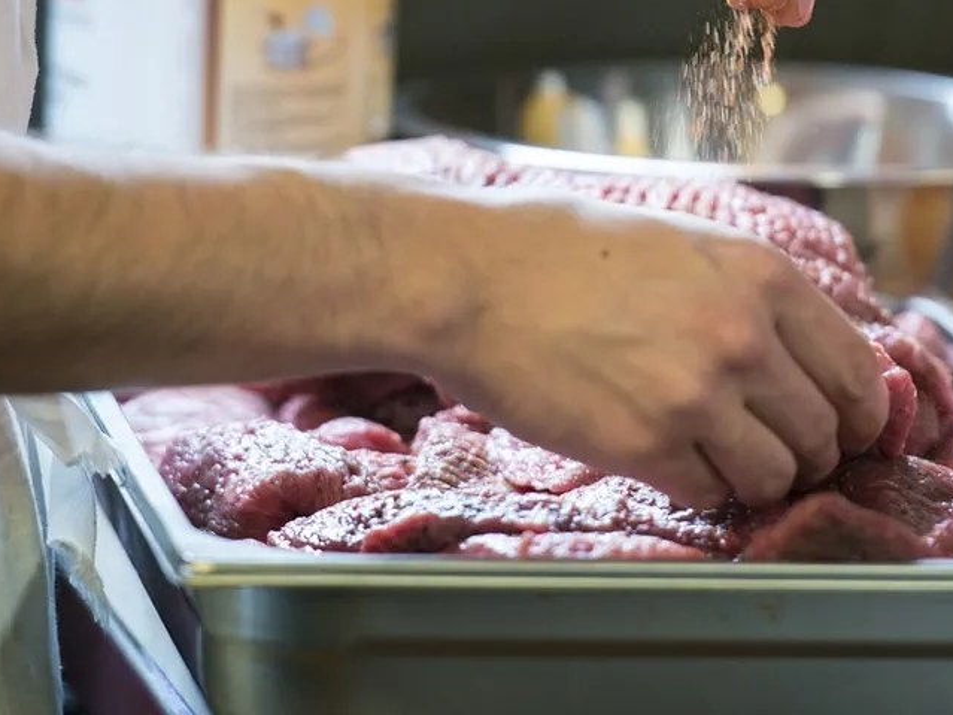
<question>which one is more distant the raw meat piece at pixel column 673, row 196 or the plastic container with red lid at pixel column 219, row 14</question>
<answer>The plastic container with red lid.</answer>
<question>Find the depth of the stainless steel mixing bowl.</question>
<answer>Approx. 140 centimetres.</answer>
